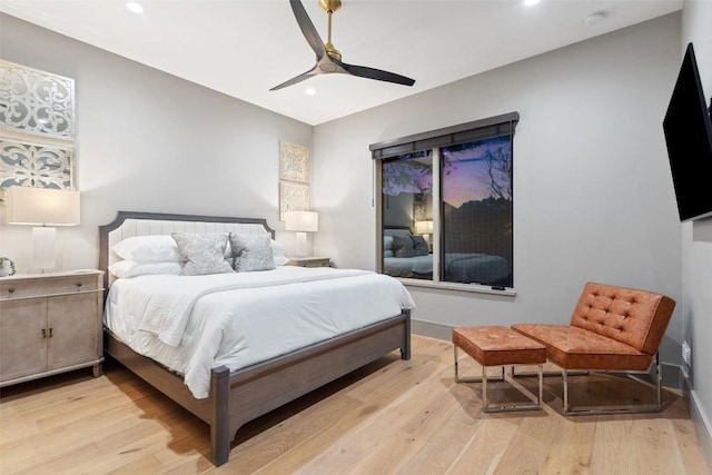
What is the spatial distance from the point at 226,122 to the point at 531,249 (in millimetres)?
3705

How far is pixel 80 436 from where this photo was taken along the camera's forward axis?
6.28 feet

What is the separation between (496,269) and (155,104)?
398 centimetres

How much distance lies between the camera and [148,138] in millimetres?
3414

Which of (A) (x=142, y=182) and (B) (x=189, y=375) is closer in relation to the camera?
(B) (x=189, y=375)

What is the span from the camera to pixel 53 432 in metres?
1.96

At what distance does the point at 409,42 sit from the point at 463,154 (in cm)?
136

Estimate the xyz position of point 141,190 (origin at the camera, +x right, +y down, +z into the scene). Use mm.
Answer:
(-2171, -474, 3377)

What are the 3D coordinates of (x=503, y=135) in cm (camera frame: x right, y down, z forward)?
(152, -105, 343)

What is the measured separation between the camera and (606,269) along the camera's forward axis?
111 inches

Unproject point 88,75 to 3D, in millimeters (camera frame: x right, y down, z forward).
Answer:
(-2431, -1476, 3027)

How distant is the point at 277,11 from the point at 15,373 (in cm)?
323

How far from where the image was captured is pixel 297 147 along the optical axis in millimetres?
4910

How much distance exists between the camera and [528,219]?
322 cm

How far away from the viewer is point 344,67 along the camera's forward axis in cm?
238

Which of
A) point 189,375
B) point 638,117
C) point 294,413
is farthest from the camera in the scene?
point 638,117

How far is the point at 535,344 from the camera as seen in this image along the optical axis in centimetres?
226

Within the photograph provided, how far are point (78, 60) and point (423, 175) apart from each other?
361 centimetres

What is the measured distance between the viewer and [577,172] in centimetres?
296

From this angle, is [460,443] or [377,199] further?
[377,199]

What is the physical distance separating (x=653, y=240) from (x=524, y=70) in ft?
6.24

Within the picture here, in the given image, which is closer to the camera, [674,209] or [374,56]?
[674,209]

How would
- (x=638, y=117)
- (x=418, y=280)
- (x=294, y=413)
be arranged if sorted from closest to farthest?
(x=294, y=413) < (x=638, y=117) < (x=418, y=280)
